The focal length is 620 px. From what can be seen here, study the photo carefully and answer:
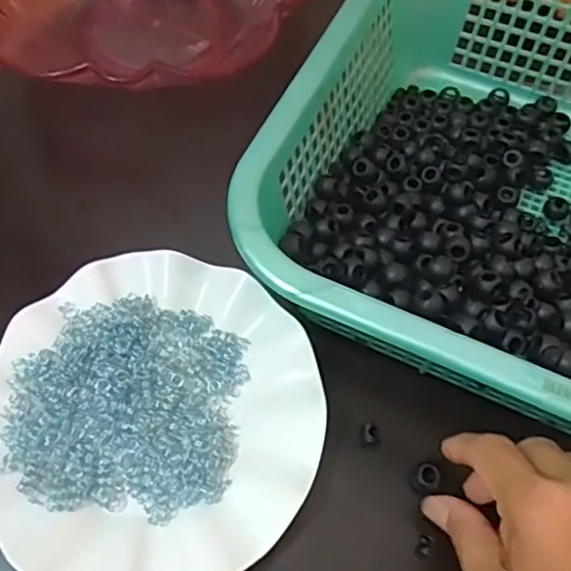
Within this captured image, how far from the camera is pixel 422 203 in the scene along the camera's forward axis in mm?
386

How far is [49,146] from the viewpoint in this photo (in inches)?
18.51

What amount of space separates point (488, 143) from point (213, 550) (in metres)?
0.31

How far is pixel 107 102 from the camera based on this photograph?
1.584ft

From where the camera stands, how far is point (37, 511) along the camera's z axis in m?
0.31

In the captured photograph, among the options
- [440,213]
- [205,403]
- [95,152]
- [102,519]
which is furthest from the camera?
[95,152]

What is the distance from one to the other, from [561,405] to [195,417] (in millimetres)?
183

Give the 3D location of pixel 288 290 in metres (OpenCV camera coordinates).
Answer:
(0.001, 0.002, 0.278)

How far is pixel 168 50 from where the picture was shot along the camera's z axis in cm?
48.5

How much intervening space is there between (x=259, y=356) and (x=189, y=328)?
0.04 meters

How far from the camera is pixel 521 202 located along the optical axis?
41.6 centimetres

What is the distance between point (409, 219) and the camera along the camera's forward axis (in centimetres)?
37.8

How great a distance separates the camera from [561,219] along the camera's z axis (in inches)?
15.97

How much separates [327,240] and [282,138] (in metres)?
0.07

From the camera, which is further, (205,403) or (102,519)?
(205,403)

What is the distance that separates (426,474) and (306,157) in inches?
7.29

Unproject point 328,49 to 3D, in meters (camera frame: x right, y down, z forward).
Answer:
(0.024, -0.135, 0.351)

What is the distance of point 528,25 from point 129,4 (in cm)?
31.6

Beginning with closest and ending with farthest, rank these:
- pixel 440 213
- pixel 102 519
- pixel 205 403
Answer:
pixel 102 519 < pixel 205 403 < pixel 440 213

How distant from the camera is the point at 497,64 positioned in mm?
453

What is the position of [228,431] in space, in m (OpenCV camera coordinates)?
(-0.031, 0.081, 0.341)

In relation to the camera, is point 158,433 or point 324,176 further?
point 324,176

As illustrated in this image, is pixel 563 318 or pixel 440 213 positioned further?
pixel 440 213
